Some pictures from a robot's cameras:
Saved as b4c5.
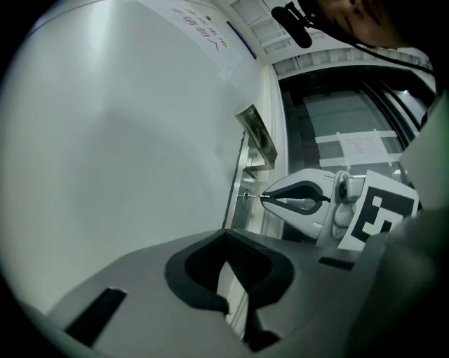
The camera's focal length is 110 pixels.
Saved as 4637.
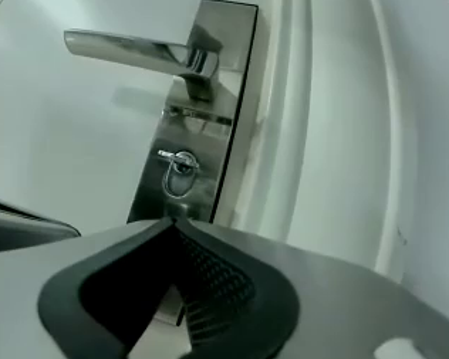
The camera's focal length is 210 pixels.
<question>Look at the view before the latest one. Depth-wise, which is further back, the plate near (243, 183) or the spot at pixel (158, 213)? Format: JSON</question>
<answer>{"result": "plate near (243, 183)"}</answer>
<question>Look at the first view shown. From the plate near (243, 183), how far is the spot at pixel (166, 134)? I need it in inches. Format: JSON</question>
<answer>{"result_in": 5.6}</answer>
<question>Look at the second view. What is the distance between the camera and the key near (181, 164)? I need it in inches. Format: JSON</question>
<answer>{"result_in": 6.9}</answer>
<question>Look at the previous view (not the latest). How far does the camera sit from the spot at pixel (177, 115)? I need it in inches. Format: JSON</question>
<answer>{"result_in": 4.3}</answer>
